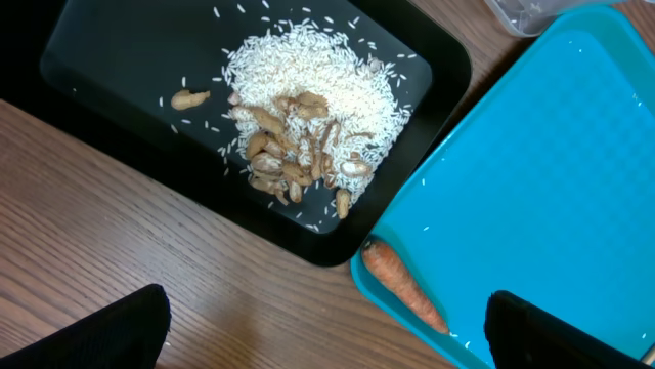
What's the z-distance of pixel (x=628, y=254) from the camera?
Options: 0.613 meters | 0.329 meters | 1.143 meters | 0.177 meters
0.329 meters
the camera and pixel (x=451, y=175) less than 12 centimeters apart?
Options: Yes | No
No
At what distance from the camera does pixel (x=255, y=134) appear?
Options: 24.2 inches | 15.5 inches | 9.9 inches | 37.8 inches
9.9 inches
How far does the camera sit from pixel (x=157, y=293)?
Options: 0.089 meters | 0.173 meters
0.089 meters
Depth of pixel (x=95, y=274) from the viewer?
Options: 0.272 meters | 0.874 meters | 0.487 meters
0.272 meters
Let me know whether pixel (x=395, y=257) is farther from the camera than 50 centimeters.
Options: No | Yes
No
